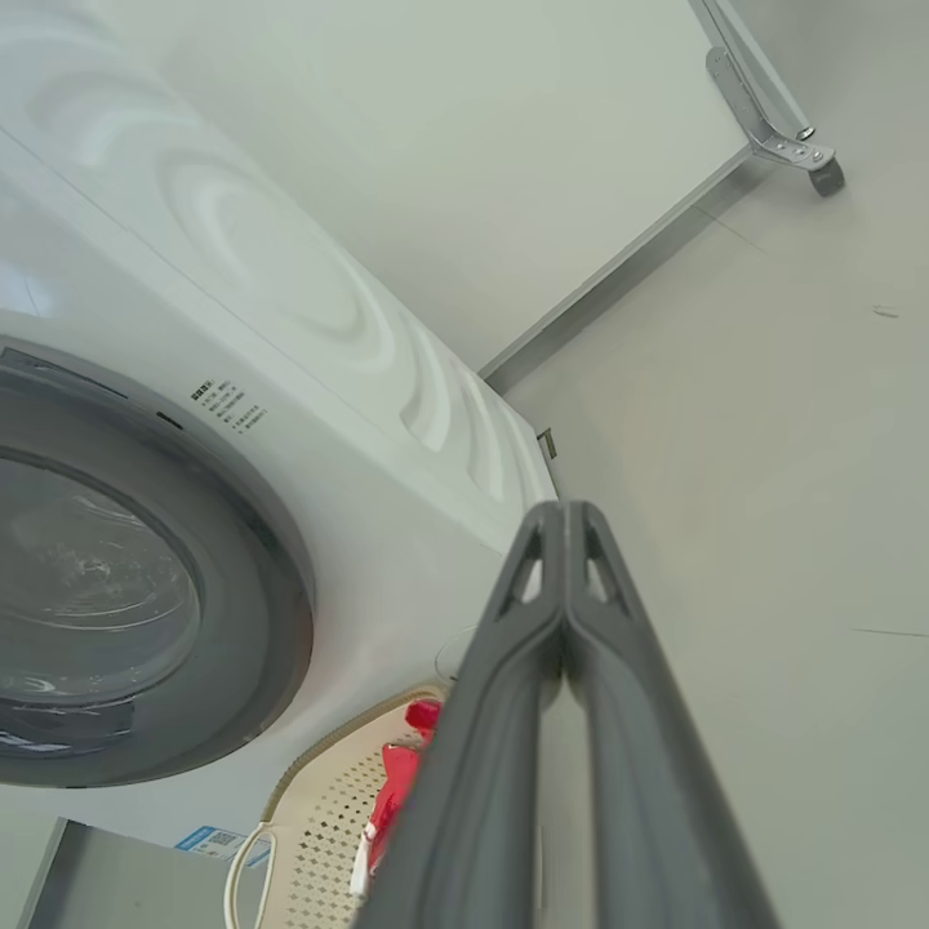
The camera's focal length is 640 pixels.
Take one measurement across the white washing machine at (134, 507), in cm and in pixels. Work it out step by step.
Physical size ≈ 81.6 cm
Edges: (134, 65), (134, 835)
Apparent size = 835 − 65 = 770 px
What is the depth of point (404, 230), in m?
0.961
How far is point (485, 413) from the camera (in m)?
0.838
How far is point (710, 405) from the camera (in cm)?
81.2
